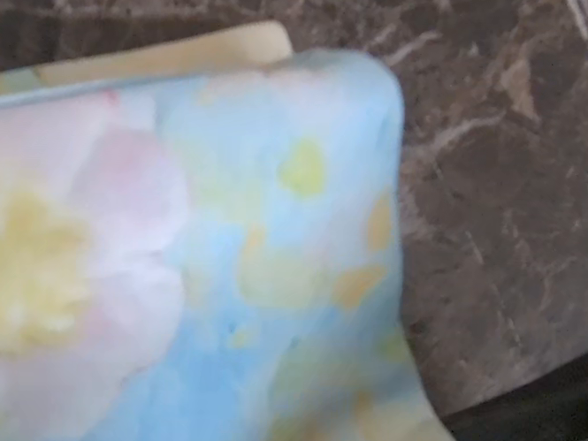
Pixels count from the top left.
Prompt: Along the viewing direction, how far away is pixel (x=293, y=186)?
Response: 9.3 cm.

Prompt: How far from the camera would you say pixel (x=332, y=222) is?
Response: Somewhere near 9.8 cm.

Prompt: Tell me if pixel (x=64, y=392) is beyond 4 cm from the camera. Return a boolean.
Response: true

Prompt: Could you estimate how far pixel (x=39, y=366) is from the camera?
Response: It's roughly 7.3 cm from the lens.

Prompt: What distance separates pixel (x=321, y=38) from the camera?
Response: Around 14.0 cm.

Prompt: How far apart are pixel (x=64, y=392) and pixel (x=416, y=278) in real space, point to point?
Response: Just about 8.9 cm.

